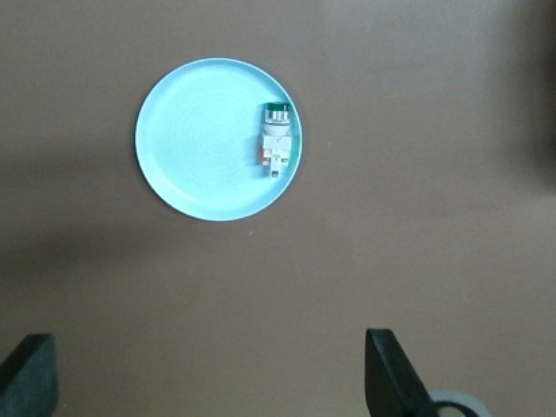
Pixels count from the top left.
I want to touch the blue plate at [202, 115]. How should I move, in my own frame?
A. left 2 in, up 2 in and forward 17 in B. left 2 in, down 2 in and forward 17 in C. right 2 in, down 2 in and forward 17 in D. right 2 in, up 2 in and forward 17 in
A.
